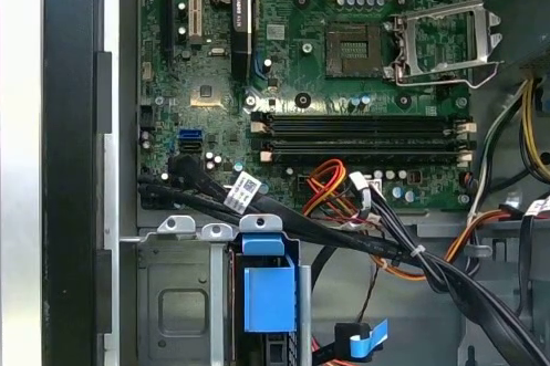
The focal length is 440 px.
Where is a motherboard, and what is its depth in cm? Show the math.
Location: (269, 50)
Opposite edges: (139, 82), (463, 82)
Apparent size = 463 - 139 = 324 px
True size ≈ 23.5 cm
Distance = focal length × true size / apparent size = 440 × 23.5 / 324 = 31.9 cm
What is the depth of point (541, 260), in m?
0.250
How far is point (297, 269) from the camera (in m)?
0.188
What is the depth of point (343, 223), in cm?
27.1
